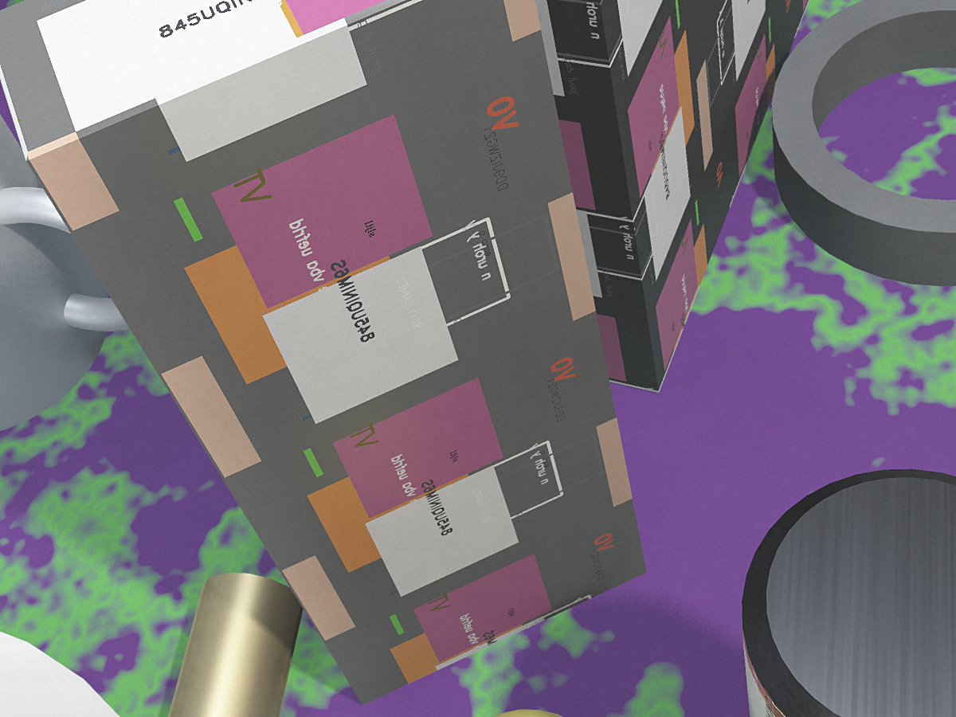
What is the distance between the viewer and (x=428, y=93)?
24.4 cm

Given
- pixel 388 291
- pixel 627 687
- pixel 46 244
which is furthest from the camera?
pixel 46 244

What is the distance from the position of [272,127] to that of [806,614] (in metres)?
0.114

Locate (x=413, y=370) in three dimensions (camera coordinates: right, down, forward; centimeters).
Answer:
(-1.3, 0.2, 29.5)

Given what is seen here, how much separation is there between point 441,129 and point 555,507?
128 millimetres

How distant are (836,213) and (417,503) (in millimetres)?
168

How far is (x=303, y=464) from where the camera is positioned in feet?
0.994

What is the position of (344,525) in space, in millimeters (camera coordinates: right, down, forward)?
(-29, 36, 325)

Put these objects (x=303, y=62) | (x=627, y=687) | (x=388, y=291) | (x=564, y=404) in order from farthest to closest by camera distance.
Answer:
(x=627, y=687) → (x=564, y=404) → (x=388, y=291) → (x=303, y=62)

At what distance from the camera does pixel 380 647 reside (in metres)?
0.369

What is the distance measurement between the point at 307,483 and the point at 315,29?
4.39 inches

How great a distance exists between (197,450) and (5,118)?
0.578 feet

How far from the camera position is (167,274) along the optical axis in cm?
25.0

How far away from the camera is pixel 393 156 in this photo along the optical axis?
0.251m

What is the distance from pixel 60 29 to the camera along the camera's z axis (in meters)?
0.238

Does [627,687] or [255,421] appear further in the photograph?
[627,687]

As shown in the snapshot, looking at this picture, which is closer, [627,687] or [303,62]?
[303,62]

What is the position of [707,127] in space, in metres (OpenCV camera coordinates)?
(0.063, -0.063, 0.414)

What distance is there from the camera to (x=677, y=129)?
387 millimetres

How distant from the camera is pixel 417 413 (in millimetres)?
306

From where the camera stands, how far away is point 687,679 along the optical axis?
0.377 meters

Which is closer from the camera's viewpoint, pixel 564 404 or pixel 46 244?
pixel 564 404

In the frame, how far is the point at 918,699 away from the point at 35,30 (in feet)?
0.562
